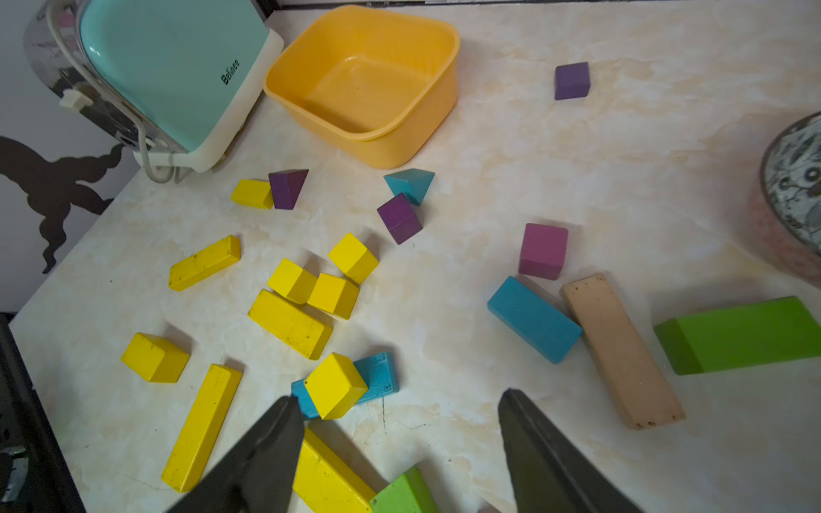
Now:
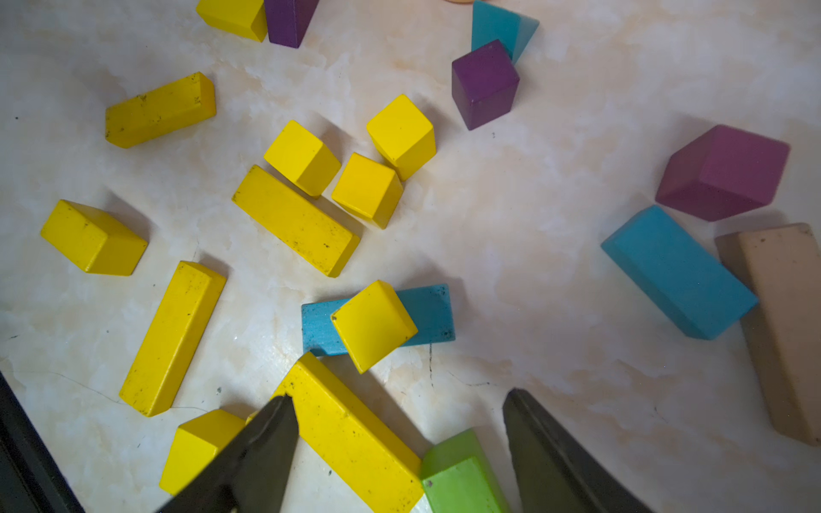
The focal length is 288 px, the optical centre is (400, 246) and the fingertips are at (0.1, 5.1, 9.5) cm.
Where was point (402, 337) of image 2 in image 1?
[356, 393]
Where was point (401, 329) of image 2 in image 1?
[347, 383]
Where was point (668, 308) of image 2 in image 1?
[534, 344]
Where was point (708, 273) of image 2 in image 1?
[549, 316]
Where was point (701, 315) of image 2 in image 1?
[550, 346]
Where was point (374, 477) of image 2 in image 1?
[341, 509]
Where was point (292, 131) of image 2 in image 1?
[284, 264]
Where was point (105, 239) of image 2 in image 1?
[163, 355]
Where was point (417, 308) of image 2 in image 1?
[367, 372]
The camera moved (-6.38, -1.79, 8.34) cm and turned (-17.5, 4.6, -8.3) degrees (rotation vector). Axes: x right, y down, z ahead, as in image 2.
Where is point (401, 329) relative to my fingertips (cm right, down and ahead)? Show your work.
In image 1: (347, 383)
Lens distortion: small
Without the rotation = (347, 383) rotated by (17.5, -4.6, 8.3) degrees = (316, 278)
Parallax in x = 316 − 401 = -85 px
Pixels from centre = 316 − 400 = -84 px
Depth = (focal length × move right − pixels from centre × move ahead) / parallax = (288 × (-6.38) − (-84) × 8.34) / (-85) = (-1837.44 − (-700.56)) / (-85) = -1136.88 / (-85) = 13.4 cm
Right of the camera ≈ 0.1 cm
Down from the camera ≈ 3.6 cm
From the fingertips = (right, down, depth) − fingertips = (0.1, 3.6, 13.4) − (0.1, 5.1, 9.5) = (0.0, -1.5, 3.9) cm
Between the fingers? no
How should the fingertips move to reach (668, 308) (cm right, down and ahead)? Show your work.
In image 1: (534, 344)
Lens distortion: small
Without the rotation = (534, 344) rotated by (17.5, -4.6, 8.3) degrees = (492, 266)
Parallax in x = 492 − 668 = -176 px
Pixels from centre = 492 − 400 = 92 px
Depth = (focal length × move right − pixels from centre × move ahead) / parallax = (288 × (-6.38) − 92 × 8.34) / (-176) = (-1837.44 − 767.28) / (-176) = -2604.72 / (-176) = 14.8 cm
Right of the camera ≈ 13.9 cm
Down from the camera ≈ 3.0 cm
From the fingertips = (right, down, depth) − fingertips = (13.9, 3.0, 14.8) − (0.1, 5.1, 9.5) = (13.8, -2.1, 5.3) cm
Between the fingers? no
